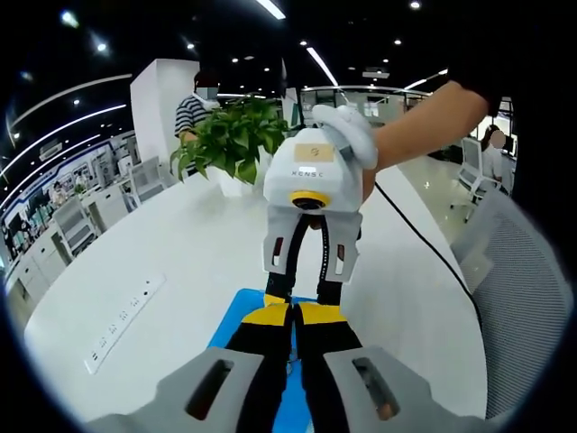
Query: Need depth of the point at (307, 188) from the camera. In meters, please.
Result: 0.115 m from the camera.
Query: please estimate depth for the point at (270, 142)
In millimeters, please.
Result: It's 539 mm away.
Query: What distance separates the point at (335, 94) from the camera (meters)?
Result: 5.058 m or so.
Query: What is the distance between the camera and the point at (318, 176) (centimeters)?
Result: That's 11.0 cm.
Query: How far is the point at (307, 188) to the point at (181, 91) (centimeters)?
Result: It's about 359.6 cm.
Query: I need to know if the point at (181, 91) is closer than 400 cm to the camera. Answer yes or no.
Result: yes
